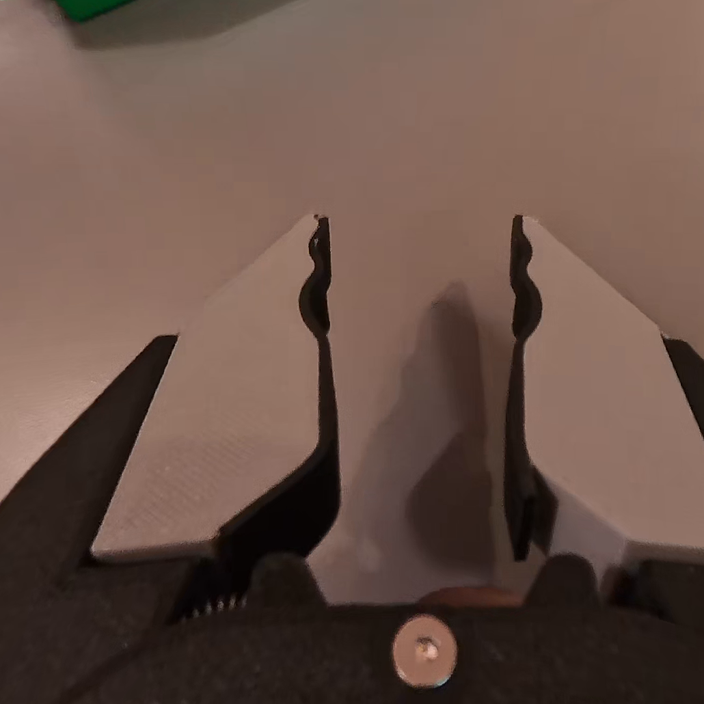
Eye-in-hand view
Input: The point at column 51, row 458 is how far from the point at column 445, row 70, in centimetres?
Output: 20.8 centimetres.
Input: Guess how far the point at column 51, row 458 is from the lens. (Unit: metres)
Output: 0.080 metres.
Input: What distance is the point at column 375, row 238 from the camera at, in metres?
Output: 0.199 metres.
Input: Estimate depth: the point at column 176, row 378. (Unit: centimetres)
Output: 8.9 centimetres.
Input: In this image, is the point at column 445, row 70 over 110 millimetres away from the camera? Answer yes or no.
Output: Yes.
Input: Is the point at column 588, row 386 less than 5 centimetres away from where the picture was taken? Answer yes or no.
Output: No.
